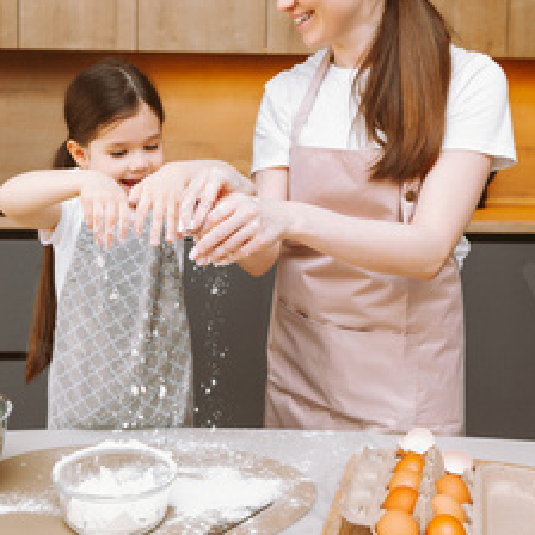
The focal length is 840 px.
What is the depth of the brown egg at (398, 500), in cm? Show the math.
Edges: (386, 496), (417, 501)
Real size ≈ 3.2 cm
Apparent size = √((417 − 386)² + (501 − 496)²) = 31 px
Distance from the camera = focal length × real size / apparent size = 840 × 3.2 / 31 = 86.7 cm
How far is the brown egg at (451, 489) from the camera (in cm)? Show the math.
Edges: (435, 484), (471, 498)
Real size ≈ 4.0 cm
Apparent size = √((471 − 435)² + (498 − 484)²) = 39 px
Distance from the camera = focal length × real size / apparent size = 840 × 4.0 / 39 = 86.2 cm
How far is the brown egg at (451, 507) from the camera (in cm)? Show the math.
Edges: (430, 505), (466, 513)
Real size ≈ 3.6 cm
Apparent size = √((466 − 430)² + (513 − 505)²) = 37 px
Distance from the camera = focal length × real size / apparent size = 840 × 3.6 / 37 = 81.7 cm
